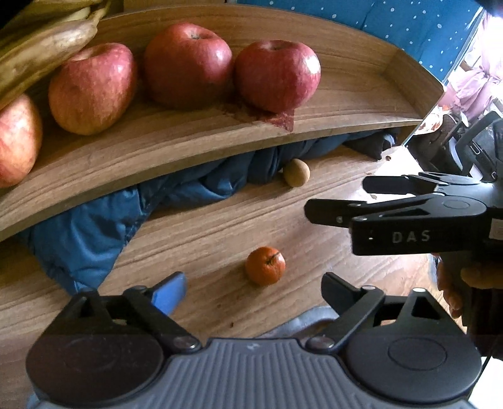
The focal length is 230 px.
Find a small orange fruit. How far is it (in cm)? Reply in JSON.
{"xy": [265, 266], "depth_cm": 16.6}
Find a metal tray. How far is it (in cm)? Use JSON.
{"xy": [301, 321], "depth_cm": 15.9}
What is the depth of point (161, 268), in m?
0.168
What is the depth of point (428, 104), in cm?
25.1
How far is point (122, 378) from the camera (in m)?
0.040
